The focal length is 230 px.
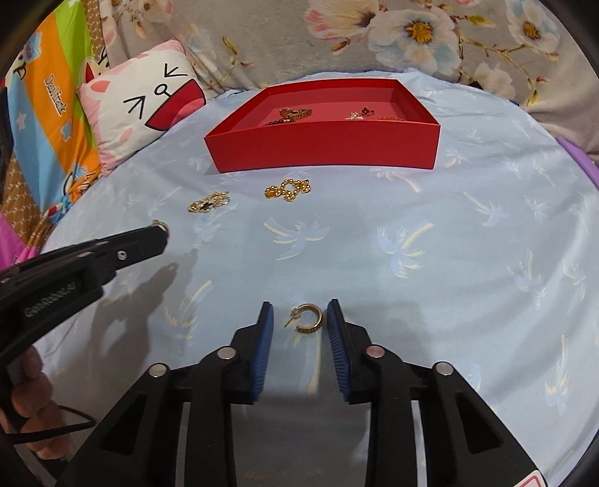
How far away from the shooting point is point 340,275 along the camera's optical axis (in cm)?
14.2

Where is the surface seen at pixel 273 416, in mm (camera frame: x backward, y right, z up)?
(-95, -14, -83)

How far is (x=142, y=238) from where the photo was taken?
11.1cm

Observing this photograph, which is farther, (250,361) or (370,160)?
(370,160)

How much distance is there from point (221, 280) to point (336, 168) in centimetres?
15.0

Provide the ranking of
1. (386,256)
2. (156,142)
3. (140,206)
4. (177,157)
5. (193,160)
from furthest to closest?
(156,142), (177,157), (193,160), (140,206), (386,256)

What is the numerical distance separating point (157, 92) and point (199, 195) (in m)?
0.466

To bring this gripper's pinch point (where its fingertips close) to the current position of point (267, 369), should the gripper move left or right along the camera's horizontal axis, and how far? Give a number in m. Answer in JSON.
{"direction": "left", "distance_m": 0.019}

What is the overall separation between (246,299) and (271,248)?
42 millimetres

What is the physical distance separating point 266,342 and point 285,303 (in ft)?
0.134

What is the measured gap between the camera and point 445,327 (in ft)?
0.351

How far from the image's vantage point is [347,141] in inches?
7.81

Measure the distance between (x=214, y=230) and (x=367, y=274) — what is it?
12.9cm

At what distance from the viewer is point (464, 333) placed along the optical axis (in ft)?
0.333

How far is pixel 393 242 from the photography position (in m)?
0.151

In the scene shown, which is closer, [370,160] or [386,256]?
[386,256]

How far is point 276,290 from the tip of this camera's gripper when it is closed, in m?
0.025

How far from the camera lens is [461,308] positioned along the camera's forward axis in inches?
4.37

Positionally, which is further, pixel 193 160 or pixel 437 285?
pixel 193 160

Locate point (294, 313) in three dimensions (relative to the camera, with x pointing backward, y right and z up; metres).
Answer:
(-0.131, -0.004, -0.035)

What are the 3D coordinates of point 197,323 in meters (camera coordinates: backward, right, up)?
(-0.136, -0.068, -0.046)

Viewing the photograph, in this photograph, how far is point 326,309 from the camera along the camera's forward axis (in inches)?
5.08

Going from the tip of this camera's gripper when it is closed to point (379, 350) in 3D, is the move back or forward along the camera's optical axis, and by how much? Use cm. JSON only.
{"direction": "back", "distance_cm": 5.3}

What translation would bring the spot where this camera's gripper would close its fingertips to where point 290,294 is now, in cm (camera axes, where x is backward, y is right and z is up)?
(-1.0, -0.7, 1.1)

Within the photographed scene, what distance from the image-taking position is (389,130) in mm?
179

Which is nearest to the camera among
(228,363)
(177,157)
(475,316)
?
(228,363)
